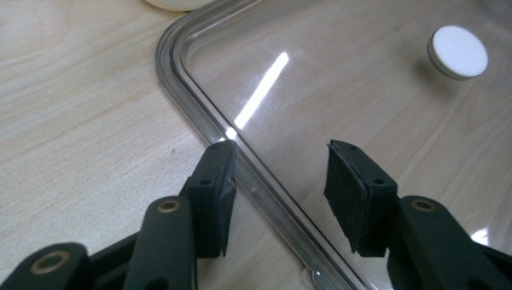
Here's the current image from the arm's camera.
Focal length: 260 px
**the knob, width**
about 3.8 centimeters

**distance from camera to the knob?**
about 16.4 centimeters

